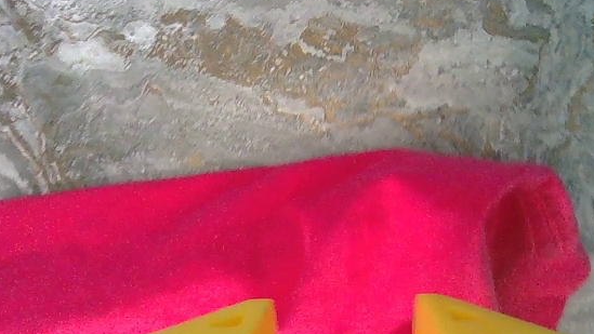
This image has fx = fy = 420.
Please find the distance between the cloth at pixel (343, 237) and the gripper's fingertips. I need it in inches. Answer in JSON. Answer: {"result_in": 1.7}
